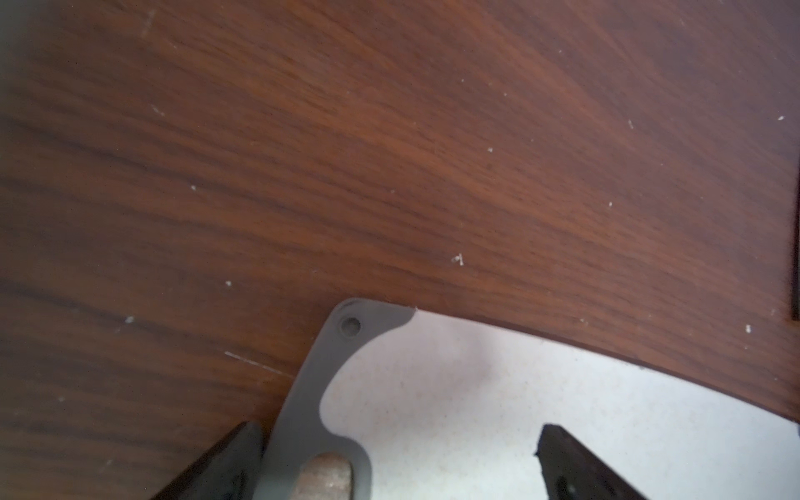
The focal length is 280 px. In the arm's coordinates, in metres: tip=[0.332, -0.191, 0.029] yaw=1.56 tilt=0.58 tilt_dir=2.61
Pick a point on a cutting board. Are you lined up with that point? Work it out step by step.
Cutting board: pixel (429, 394)
Spot straight below the gripper: (392, 412)
Gap right in the image: about 0.014 m
Gap up in the image: about 0.004 m
Image right, in the arm's axes = (cos(yaw), sin(yaw)) = (cos(1.56), sin(1.56)) = (0.011, 1.000)
Image up, in the arm's axes = (-sin(yaw), cos(yaw)) = (-1.000, 0.011)
Move = gap right * image right + gap up * image up = 0.014 * (0.011, 1.000) + 0.004 * (-1.000, 0.011) = (-0.004, 0.014) m
Goal = tip + move = (0.332, -0.191) + (-0.004, 0.014) = (0.328, -0.177) m
Distance to move = sqrt((-0.004)^2 + 0.014^2) = 0.015 m
Lined up (within 0.02 m)? 0.015 < 0.02, so yes
